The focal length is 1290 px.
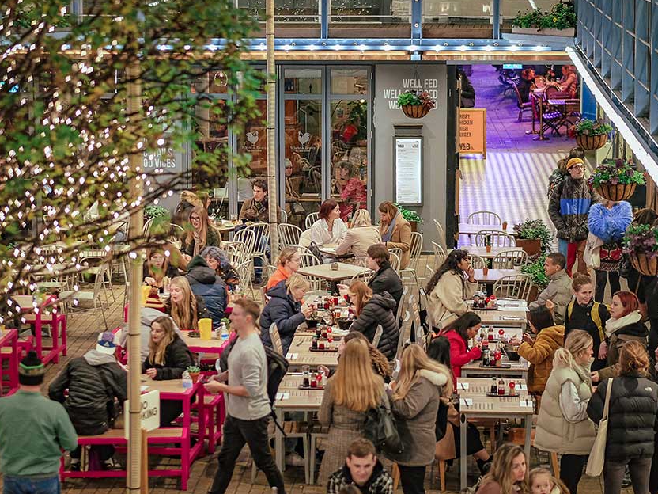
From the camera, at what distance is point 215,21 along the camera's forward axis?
21.4 feet

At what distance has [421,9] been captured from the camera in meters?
19.4

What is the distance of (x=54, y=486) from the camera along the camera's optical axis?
28.2 ft

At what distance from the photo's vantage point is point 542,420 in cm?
959

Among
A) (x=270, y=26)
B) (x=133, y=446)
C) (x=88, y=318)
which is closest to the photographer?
(x=133, y=446)

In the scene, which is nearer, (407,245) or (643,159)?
(643,159)

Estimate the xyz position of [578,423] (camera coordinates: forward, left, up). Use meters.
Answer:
(9.38, -1.81, -1.28)

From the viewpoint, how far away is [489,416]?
10.1 meters

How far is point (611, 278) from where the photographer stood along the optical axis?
15.2m

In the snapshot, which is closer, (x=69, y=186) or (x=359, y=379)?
(x=69, y=186)

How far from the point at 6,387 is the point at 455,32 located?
9.38 m

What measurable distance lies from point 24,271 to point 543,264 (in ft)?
30.9

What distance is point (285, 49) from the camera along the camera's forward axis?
1942cm

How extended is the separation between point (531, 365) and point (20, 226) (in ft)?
18.9

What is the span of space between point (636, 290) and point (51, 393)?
6121 mm

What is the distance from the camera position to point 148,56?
21.2 feet

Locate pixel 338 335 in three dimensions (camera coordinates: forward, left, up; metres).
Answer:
(12.15, -0.09, -0.83)

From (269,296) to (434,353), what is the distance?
239 centimetres

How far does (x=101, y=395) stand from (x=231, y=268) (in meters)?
4.33

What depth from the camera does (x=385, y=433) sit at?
896cm

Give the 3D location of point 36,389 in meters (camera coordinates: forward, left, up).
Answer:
(8.48, 1.91, -0.93)

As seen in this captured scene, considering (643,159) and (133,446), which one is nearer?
(133,446)

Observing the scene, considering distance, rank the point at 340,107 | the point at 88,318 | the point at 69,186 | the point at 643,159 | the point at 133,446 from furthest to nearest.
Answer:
the point at 340,107 → the point at 88,318 → the point at 643,159 → the point at 133,446 → the point at 69,186
